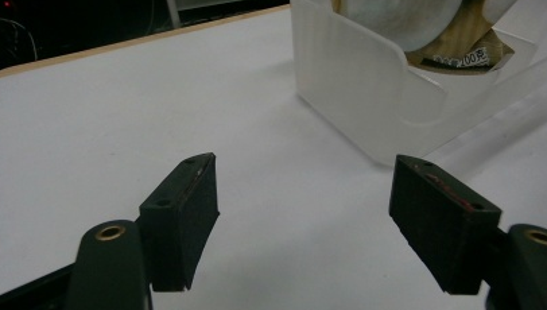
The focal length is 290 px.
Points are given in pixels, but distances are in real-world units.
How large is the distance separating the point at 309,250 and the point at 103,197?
144 millimetres

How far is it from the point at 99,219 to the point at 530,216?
0.919ft

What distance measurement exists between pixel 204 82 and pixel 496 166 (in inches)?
10.36

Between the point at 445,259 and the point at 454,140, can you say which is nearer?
the point at 445,259

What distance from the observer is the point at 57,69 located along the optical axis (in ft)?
1.042

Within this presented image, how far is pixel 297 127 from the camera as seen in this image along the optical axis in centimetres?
24.8

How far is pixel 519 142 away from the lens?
233mm

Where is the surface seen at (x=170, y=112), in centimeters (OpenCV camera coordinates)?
(-9.3, -3.8, 26.4)

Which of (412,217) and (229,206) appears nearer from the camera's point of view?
(412,217)

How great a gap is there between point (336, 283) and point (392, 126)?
102mm

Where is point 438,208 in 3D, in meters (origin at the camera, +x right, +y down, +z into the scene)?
(0.044, 0.014, 0.077)

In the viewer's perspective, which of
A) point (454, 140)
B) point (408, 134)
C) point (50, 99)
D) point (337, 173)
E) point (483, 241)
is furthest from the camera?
point (50, 99)

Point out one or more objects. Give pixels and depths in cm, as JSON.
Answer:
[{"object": "brown wrapper", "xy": [465, 47], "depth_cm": 19.3}, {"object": "bin", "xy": [355, 77], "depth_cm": 19.4}]

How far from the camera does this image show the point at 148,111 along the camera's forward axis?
265 mm

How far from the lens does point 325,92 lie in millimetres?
232

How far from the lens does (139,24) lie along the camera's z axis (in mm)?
1616

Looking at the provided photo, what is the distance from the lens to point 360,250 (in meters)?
0.173

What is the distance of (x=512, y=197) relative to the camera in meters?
0.196
